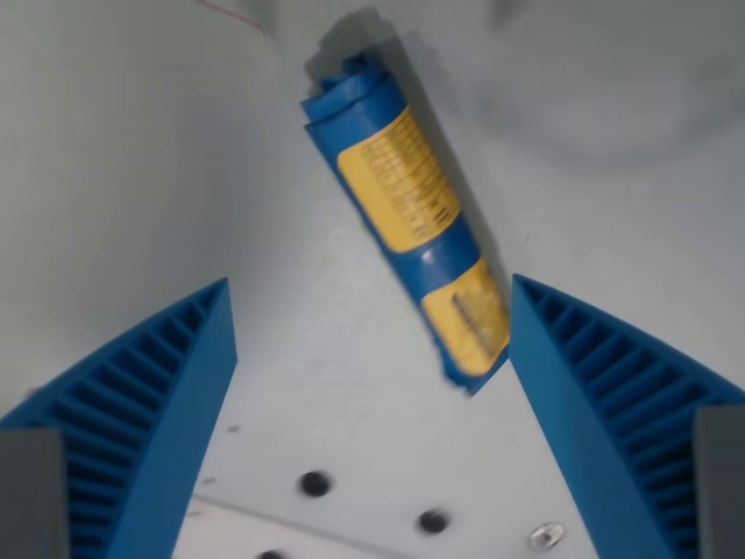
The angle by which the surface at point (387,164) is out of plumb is 84°.
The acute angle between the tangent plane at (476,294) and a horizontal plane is 20°.
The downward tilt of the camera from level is 65°.
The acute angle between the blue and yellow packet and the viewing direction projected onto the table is 26°.
